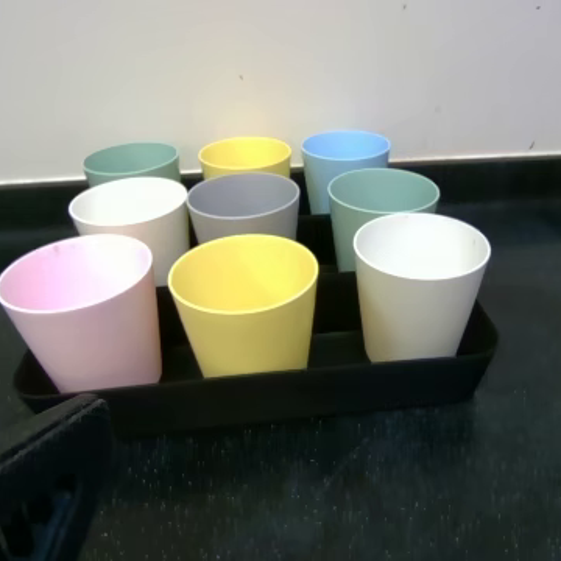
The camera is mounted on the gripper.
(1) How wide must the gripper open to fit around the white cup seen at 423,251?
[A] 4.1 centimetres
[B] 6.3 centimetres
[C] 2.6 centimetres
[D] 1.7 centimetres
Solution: B
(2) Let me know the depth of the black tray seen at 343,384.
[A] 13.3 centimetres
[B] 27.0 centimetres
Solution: B
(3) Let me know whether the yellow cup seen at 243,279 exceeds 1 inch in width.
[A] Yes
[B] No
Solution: A
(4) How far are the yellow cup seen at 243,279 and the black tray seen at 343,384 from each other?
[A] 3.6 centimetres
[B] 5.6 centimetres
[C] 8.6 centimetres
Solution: C
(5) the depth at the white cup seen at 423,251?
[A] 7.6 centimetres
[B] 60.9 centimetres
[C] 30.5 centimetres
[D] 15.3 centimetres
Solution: C
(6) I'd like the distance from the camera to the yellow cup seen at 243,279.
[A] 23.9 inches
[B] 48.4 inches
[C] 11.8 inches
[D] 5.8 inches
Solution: C
